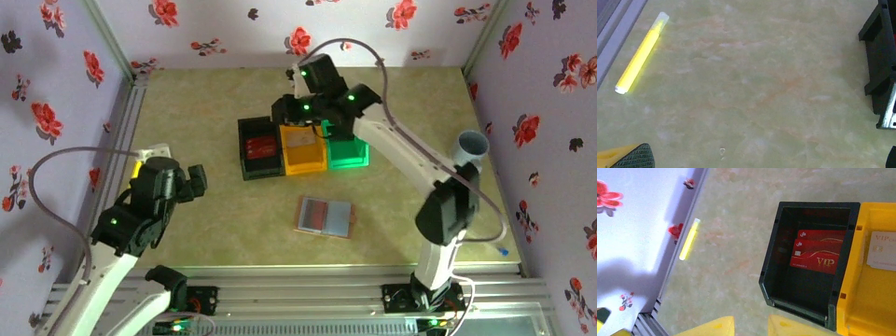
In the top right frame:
Question: How much lateral travel brings the tool tip in line with the yellow marker at pixel (642, 53)?
1) left by 7 in
2) right by 7 in
Answer: 1

Question: What's the camera's distance to the yellow marker at pixel (642, 53)?
1) 13 in
2) 27 in
3) 53 in
4) 104 in
Answer: 1

